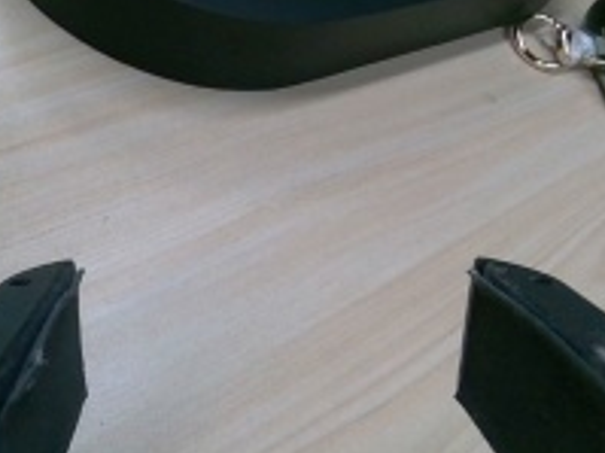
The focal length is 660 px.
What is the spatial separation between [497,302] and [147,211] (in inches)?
4.38

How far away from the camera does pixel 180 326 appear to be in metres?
0.17

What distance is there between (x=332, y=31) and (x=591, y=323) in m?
0.15

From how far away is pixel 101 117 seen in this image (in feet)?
0.63

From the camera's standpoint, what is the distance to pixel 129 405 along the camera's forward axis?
0.488 feet

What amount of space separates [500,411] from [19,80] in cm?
15.8

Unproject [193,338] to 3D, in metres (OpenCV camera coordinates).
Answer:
(-0.028, 0.029, 0.166)

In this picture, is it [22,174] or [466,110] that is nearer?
[22,174]

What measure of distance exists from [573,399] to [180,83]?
16.5cm

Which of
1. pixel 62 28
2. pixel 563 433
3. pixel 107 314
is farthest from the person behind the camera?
pixel 62 28

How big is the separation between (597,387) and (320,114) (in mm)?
170

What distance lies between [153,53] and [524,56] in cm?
17.8

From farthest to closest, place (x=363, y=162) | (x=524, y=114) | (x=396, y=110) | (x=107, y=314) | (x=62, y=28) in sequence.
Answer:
1. (x=524, y=114)
2. (x=396, y=110)
3. (x=363, y=162)
4. (x=62, y=28)
5. (x=107, y=314)

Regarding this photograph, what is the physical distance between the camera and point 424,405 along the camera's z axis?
185 mm

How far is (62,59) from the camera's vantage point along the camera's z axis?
197 mm

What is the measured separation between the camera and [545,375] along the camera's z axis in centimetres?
8.5

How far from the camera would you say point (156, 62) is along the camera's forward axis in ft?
0.67

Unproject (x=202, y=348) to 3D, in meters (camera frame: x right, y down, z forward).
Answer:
(-0.026, 0.031, 0.165)

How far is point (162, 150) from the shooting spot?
0.20 metres

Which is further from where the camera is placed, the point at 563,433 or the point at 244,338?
the point at 244,338

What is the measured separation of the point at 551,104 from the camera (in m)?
0.30

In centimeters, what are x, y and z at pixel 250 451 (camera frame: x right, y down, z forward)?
(-1.3, 5.4, 15.6)

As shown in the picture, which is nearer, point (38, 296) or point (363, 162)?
point (38, 296)
